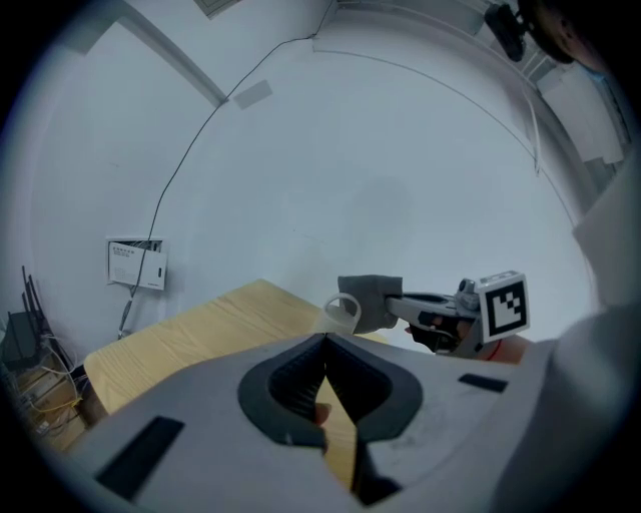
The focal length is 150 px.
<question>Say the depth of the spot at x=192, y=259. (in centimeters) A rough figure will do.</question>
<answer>67</answer>
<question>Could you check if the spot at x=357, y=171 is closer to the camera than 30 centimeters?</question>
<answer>nope</answer>
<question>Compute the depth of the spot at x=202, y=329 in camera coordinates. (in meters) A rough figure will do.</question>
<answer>0.25</answer>
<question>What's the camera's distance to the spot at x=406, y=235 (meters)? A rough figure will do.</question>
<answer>0.53</answer>
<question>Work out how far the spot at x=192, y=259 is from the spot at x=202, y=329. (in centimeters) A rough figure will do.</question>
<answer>63</answer>
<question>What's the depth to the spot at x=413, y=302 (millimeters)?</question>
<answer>187</answer>
